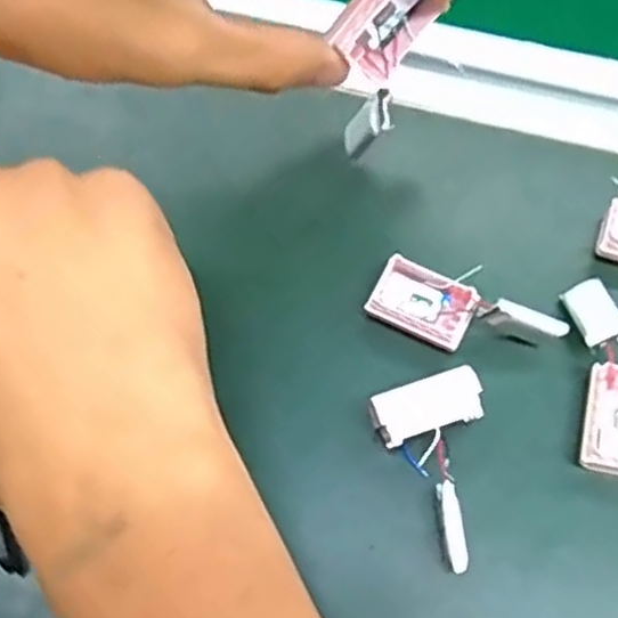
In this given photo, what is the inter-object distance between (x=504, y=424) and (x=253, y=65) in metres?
0.140

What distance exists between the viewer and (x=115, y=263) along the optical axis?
21.6 cm

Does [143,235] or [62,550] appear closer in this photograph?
[62,550]

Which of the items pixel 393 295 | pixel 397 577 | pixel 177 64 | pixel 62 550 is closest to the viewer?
pixel 62 550

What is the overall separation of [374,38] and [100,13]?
3.53 inches

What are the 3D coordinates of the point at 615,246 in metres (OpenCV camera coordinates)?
(0.107, -0.021, 0.290)

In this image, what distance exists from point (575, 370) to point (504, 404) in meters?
0.028

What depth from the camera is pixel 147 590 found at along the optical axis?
0.180 m

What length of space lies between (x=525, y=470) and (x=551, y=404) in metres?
0.025

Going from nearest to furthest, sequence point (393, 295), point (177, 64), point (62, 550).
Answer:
point (62, 550)
point (177, 64)
point (393, 295)

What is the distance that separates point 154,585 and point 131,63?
0.424 ft

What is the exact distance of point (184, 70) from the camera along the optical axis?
8.91 inches

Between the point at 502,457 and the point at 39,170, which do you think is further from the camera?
the point at 502,457

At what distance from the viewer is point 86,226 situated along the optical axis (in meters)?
0.221

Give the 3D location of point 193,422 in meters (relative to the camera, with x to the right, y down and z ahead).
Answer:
(-0.027, 0.027, 0.196)

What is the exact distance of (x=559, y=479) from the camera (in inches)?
10.58

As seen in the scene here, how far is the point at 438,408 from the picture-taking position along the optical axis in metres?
0.262

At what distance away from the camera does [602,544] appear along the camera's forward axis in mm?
261

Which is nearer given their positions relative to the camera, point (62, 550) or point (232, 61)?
point (62, 550)

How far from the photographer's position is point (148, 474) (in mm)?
186

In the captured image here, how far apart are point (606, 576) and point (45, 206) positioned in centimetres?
20.1

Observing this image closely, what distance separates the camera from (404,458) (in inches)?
10.75

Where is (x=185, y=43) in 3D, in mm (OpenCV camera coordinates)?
(-31, -66, 218)
